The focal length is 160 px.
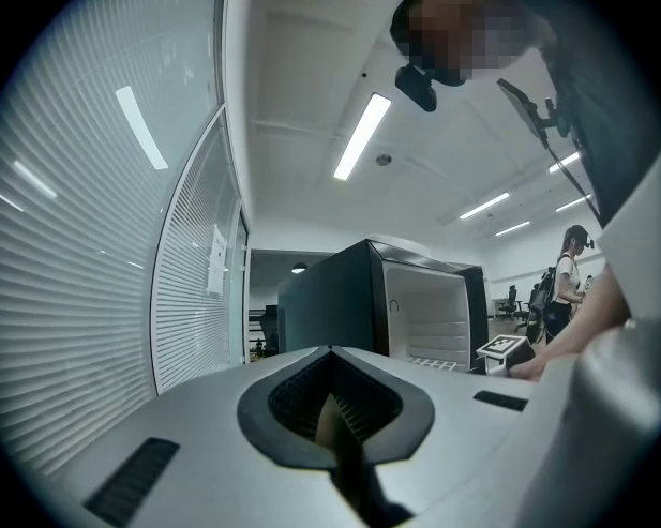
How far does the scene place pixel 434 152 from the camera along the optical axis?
85.00 inches

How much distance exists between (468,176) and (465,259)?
2512mm

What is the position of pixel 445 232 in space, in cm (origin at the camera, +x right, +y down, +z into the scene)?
(327.0, -89.9, 405.5)

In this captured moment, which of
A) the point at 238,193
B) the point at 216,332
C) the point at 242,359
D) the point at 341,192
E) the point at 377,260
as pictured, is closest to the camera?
the point at 377,260

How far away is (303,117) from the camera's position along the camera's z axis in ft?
5.493

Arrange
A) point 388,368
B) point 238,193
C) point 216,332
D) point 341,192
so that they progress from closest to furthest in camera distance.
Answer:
point 388,368 → point 216,332 → point 238,193 → point 341,192

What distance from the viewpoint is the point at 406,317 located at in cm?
50.3

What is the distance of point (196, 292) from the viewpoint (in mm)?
748

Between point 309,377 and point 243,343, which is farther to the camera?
point 243,343

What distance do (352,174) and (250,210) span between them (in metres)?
1.838

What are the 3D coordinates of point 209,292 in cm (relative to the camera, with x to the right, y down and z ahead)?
(-81.5, 19.3, 93.1)

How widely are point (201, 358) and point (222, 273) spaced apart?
692 millimetres

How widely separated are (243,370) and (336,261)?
16.0 cm

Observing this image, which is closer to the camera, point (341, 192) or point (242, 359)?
point (242, 359)

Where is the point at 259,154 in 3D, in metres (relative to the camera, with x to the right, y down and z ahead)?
(-1.077, -1.686, 2.104)

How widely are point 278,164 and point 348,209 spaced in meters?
1.665

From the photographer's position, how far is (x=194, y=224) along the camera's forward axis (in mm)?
714

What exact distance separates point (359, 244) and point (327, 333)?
127 mm

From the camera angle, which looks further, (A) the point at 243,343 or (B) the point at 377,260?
(A) the point at 243,343

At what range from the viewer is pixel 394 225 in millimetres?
3602

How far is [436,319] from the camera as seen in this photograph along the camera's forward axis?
0.421 metres

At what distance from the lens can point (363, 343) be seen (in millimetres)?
153

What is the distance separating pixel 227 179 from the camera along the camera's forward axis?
1.197 meters
